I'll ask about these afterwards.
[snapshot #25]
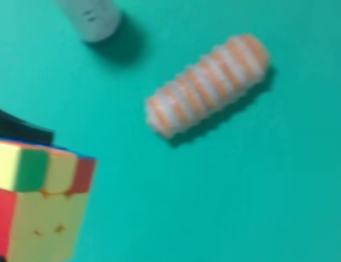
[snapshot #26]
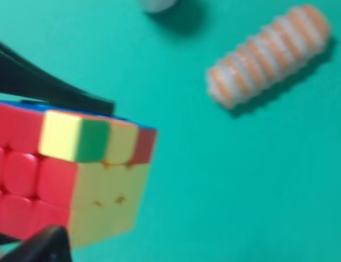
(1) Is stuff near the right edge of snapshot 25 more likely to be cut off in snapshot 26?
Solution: yes
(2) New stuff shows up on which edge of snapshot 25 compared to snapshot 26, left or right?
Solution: right
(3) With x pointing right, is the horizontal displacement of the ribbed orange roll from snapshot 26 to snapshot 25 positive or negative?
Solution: negative
